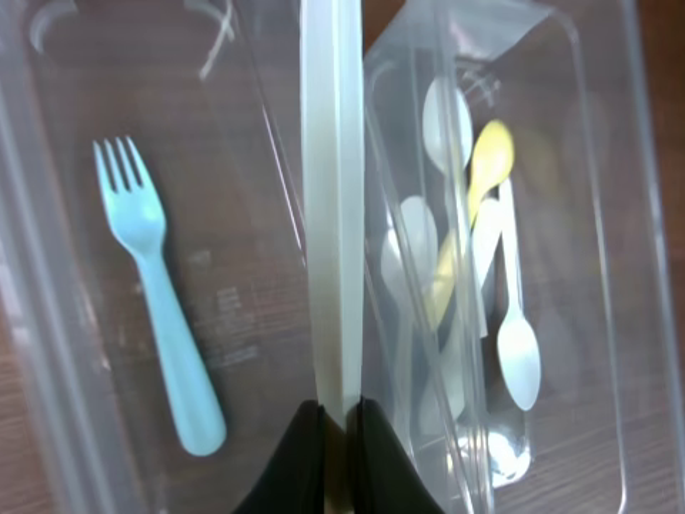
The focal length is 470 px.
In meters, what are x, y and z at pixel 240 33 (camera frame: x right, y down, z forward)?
(-0.059, -0.129, 0.268)

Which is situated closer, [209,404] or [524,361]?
[209,404]

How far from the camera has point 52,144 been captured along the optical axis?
225 millimetres

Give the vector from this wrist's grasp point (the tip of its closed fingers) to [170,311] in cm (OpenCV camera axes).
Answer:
(-8.7, -0.6, 14.2)

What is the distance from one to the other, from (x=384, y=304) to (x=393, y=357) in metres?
0.031

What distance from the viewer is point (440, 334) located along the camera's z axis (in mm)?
275

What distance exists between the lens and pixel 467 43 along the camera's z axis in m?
0.298

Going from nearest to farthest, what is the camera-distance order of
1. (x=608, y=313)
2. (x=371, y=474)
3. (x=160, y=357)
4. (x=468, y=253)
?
1. (x=371, y=474)
2. (x=160, y=357)
3. (x=468, y=253)
4. (x=608, y=313)

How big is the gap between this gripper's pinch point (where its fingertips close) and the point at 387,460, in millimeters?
29

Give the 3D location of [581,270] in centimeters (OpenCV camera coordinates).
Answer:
(18.5, 1.1, 35.7)

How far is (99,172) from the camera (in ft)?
0.760

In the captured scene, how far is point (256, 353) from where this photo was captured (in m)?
0.253

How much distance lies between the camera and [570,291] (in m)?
0.350

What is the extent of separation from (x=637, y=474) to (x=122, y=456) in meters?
0.373

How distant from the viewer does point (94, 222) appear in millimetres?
229

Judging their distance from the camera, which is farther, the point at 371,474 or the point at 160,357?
the point at 160,357

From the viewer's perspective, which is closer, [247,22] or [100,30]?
[100,30]

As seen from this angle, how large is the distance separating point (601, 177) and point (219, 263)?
1.033ft

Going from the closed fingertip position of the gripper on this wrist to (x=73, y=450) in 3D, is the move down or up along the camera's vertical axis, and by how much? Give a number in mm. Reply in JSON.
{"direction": "down", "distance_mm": 57}

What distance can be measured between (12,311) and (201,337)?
86mm

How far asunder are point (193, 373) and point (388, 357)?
0.109m

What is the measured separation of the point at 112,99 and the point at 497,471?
323 mm

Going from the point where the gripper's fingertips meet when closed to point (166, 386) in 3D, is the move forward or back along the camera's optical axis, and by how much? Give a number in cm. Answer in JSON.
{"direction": "forward", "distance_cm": 13.9}

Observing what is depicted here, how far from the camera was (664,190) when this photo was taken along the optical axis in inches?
16.14

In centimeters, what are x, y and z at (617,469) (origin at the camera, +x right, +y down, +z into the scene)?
(21.1, 16.3, 35.2)

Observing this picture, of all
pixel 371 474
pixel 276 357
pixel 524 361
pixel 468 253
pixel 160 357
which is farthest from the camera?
pixel 524 361

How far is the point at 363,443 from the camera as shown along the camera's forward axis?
0.240 ft
